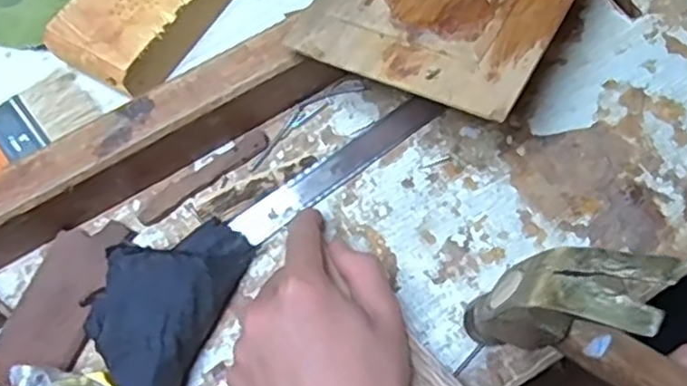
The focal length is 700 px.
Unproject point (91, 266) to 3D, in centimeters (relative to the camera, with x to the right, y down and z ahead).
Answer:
(-15.5, 4.6, 46.5)

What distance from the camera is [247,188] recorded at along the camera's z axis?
17.77 inches

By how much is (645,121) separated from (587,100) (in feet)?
0.13

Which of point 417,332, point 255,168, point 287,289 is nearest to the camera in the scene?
point 287,289

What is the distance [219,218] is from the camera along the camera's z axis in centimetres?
44.7

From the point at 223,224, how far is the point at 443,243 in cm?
13.7

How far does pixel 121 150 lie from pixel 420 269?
0.20 meters

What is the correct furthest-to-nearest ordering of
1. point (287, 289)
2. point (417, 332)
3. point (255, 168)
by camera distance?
1. point (255, 168)
2. point (417, 332)
3. point (287, 289)

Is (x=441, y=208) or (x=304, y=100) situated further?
(x=304, y=100)

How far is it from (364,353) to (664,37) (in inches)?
11.88

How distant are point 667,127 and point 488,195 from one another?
0.415 feet

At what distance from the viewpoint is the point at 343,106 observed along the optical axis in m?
0.48

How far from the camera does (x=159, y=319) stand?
40.9cm

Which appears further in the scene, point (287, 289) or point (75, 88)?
point (75, 88)

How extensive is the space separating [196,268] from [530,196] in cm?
20.8

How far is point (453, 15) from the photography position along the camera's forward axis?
0.40m

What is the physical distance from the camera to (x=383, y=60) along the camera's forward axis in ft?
1.33

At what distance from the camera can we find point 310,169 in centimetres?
45.9

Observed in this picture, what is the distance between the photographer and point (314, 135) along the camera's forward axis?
47.8cm

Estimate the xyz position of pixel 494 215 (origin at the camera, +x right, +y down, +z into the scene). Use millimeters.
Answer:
(96, 14, 434)

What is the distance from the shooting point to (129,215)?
476 mm

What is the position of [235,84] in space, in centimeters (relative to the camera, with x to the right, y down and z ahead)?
(-6.6, -6.8, 44.9)
